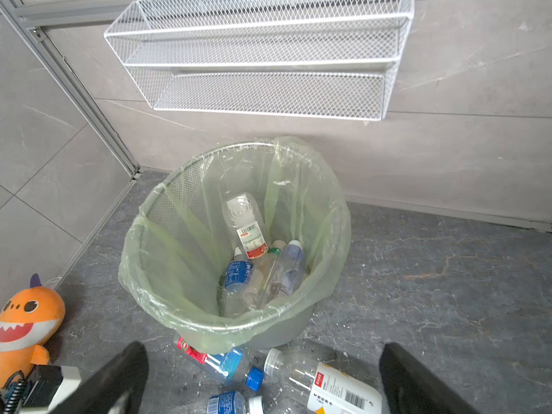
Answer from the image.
Operator: my fingertips and the bin at (167,260): how far apart? I need it in centimetres. Leave out the unit.
Robot: 28.1
